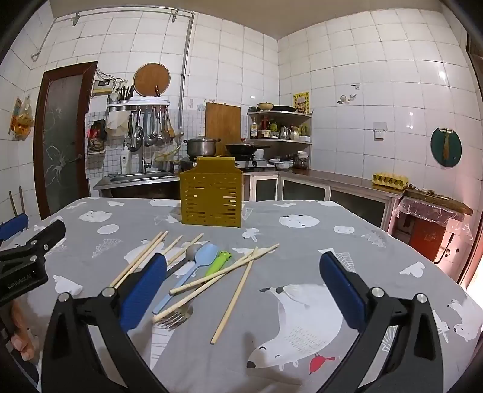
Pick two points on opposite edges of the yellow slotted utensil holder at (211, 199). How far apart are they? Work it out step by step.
Actual size ≈ 15.2 cm
Opposite edges: (179, 190), (241, 192)
Apparent size = √((241 - 179)² + (192 - 190)²) = 62 px
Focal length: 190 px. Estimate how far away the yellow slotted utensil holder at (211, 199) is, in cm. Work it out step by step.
Depth = focal length × actual size / apparent size = 190 × 15.2 / 62 = 46.6 cm
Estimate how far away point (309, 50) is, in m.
1.685
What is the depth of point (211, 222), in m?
0.455
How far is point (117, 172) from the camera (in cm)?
139.8
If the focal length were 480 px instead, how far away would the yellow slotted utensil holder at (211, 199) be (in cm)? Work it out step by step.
Depth = focal length × actual size / apparent size = 480 × 15.2 / 62 = 117.7 cm
